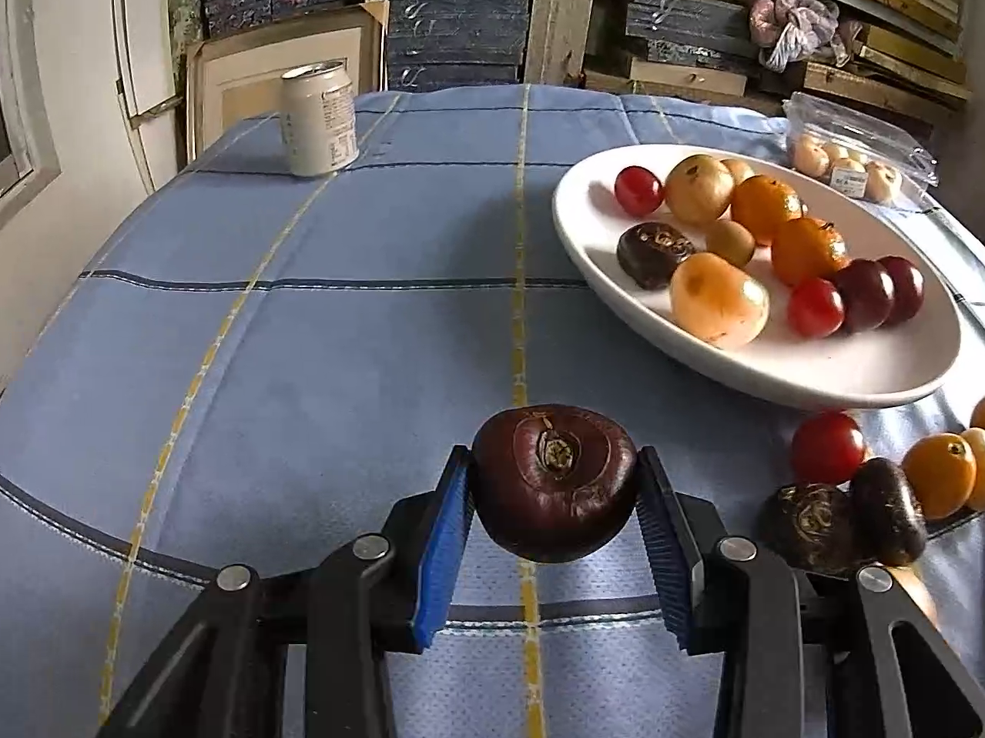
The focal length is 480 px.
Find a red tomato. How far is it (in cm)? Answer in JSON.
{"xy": [829, 448], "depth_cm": 15.5}
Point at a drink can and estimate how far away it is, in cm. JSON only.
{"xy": [316, 94], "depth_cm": 29.3}
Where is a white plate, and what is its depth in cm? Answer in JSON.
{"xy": [881, 368], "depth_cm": 21.0}
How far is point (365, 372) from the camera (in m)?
0.20
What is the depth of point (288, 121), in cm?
30.3
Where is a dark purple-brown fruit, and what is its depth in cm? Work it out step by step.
Location: (555, 479)
Endpoints: (473, 483), (634, 483)
Size in pixels = 634 - 473 = 161 px
Real size ≈ 3.9 cm
Depth = focal length * real size / size in pixels = 480 * 3.9 / 161 = 11.6 cm
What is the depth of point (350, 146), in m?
0.35
